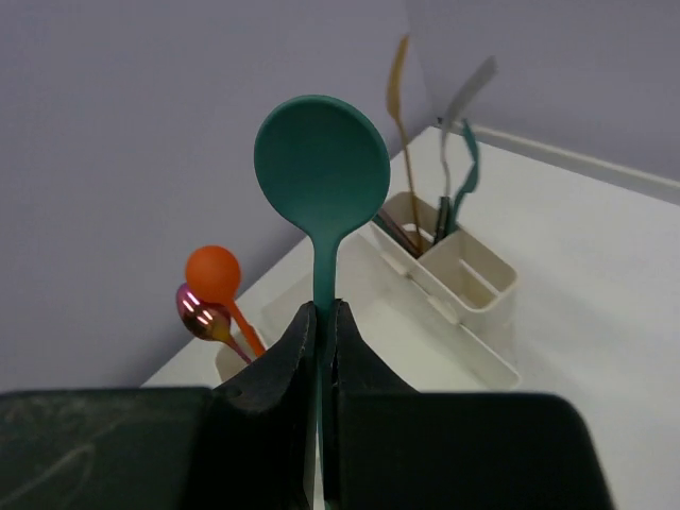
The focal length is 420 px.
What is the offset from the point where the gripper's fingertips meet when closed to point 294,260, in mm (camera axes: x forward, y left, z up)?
(406, 57, 16)

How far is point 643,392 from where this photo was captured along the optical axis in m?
0.313

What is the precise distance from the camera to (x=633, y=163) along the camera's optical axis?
45.7 cm

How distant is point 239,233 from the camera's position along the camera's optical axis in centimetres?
54.8

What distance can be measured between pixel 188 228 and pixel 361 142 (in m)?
0.424

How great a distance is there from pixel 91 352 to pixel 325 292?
47.5 cm

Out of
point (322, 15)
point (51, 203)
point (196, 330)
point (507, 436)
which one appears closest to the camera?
point (507, 436)

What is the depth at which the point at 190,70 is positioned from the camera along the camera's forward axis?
1.405 ft

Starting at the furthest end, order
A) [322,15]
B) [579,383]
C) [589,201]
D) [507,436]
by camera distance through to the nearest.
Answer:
1. [322,15]
2. [589,201]
3. [579,383]
4. [507,436]

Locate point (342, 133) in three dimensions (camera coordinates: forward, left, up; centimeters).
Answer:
(12.3, 0.0, 3.6)

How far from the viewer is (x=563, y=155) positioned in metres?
0.517

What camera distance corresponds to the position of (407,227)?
0.348 m

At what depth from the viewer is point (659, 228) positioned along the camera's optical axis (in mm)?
393

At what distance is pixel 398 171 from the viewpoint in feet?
1.933

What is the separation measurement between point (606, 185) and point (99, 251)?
1.813ft

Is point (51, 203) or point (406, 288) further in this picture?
point (51, 203)

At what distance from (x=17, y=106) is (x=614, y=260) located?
55.3 centimetres

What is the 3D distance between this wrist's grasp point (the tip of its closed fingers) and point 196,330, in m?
0.191

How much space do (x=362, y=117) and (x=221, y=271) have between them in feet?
0.687

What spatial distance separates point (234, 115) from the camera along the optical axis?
476mm

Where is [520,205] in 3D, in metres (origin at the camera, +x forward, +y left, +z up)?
(0.473, -0.201, 0.059)

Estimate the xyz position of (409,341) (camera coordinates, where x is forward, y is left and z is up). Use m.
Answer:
(0.412, -0.066, -0.082)

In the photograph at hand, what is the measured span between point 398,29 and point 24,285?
0.537 meters

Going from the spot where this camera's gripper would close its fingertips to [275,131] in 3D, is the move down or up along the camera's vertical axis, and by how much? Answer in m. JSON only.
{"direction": "up", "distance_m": 0.056}

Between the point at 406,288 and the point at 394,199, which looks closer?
the point at 394,199

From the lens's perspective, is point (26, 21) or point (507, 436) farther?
point (26, 21)

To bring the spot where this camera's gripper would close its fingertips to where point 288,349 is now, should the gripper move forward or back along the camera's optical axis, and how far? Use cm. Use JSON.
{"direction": "back", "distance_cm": 5.0}
